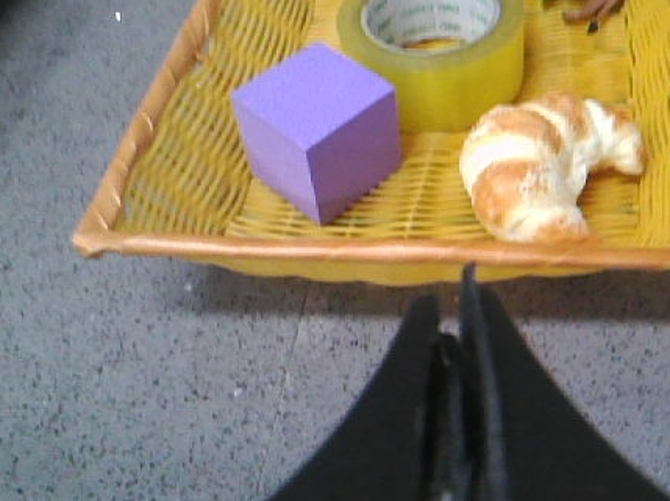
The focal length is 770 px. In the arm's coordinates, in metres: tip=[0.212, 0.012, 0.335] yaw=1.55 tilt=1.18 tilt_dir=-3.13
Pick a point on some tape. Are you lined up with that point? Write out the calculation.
Tape: pixel (438, 27)
Spot straight below the gripper: below the image
Gap right in the image ~ -0.022 m
Gap up in the image ~ 0.353 m
Image right, in the arm's axes = (cos(yaw), sin(yaw)) = (cos(1.55), sin(1.55)) = (0.021, 1.000)
Image up, in the arm's axes = (-sin(yaw), cos(yaw)) = (-1.000, 0.021)
Move = gap right * image right + gap up * image up = -0.022 * (0.021, 1.000) + 0.353 * (-1.000, 0.021) = (-0.353, -0.015) m
New position = tip + move = (0.212, 0.012) + (-0.353, -0.015) = (-0.141, -0.003) m
Length of the move = sqrt((-0.353)**2 + (-0.015)**2) = 0.353 m
Lined up (within 0.02 m)? 0.353 >= 0.02, so no
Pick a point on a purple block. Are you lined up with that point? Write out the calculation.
Purple block: pixel (316, 117)
Spot straight below the gripper: below the image
Gap right in the image ~ -0.074 m
Gap up in the image ~ 0.209 m
Image right, in the arm's axes = (cos(yaw), sin(yaw)) = (cos(1.55), sin(1.55)) = (0.021, 1.000)
Image up, in the arm's axes = (-sin(yaw), cos(yaw)) = (-1.000, 0.021)
Move = gap right * image right + gap up * image up = -0.074 * (0.021, 1.000) + 0.209 * (-1.000, 0.021) = (-0.211, -0.070) m
New position = tip + move = (0.212, 0.012) + (-0.211, -0.070) = (0.001, -0.058) m
Length of the move = sqrt((-0.211)**2 + (-0.070)**2) = 0.222 m
Lined up (within 0.02 m)? 0.222 >= 0.02, so no
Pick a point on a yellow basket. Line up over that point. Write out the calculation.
Yellow basket: pixel (177, 195)
Spot straight below the gripper: below the image
Gap right in the image ~ -0.145 m
Gap up in the image ~ 0.190 m
Image right, in the arm's axes = (cos(yaw), sin(yaw)) = (cos(1.55), sin(1.55)) = (0.021, 1.000)
Image up, in the arm's axes = (-sin(yaw), cos(yaw)) = (-1.000, 0.021)
Move = gap right * image right + gap up * image up = -0.145 * (0.021, 1.000) + 0.190 * (-1.000, 0.021) = (-0.193, -0.141) m
New position = tip + move = (0.212, 0.012) + (-0.193, -0.141) = (0.019, -0.129) m
Length of the move = sqrt((-0.193)**2 + (-0.141)**2) = 0.239 m
Lined up already (within 0.02 m)? 0.239 >= 0.02, so no
